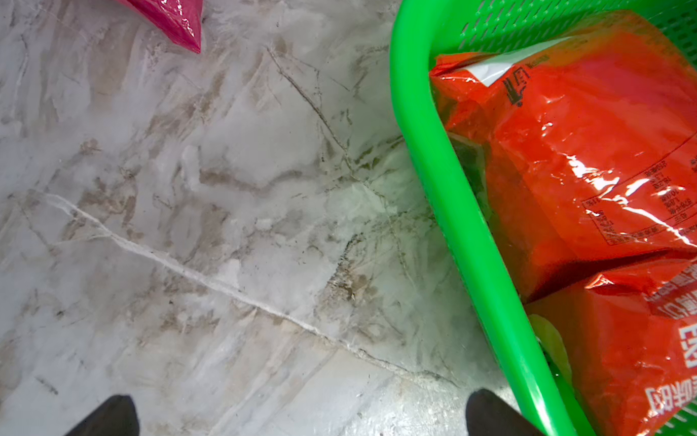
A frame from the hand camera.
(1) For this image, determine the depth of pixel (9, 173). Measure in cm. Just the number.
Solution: 19.8
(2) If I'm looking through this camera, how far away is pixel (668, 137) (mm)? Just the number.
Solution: 159
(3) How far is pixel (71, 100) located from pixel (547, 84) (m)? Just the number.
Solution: 0.279
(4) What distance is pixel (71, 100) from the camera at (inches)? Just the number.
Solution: 8.3
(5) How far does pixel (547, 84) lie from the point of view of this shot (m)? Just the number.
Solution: 0.155
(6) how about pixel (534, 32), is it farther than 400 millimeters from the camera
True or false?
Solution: false
